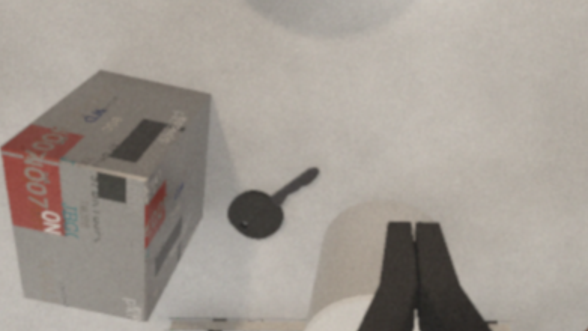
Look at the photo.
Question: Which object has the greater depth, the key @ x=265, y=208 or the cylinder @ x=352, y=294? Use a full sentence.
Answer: Looking at the key @ x=265, y=208 and the cylinder @ x=352, y=294, the one further back is the key.

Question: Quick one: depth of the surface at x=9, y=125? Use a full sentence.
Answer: The estimated depth of the surface at x=9, y=125 from the camera is 10.5 inches.

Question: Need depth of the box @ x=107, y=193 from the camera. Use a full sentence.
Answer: From the lens, the box @ x=107, y=193 is about 7.4 inches away.

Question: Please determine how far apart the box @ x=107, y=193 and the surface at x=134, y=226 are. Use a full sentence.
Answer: From the box @ x=107, y=193 to the surface at x=134, y=226 it is 0.6 inches.

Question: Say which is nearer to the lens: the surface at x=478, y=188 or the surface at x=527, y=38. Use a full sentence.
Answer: Of the surface at x=478, y=188 and the surface at x=527, y=38, the camera is closer to the surface at x=527, y=38.

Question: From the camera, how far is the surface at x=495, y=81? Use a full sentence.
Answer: The surface at x=495, y=81 appears at a camera distance of 8.4 inches.

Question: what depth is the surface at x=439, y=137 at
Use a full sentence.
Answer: The estimated depth of the surface at x=439, y=137 from the camera is 9.1 inches.

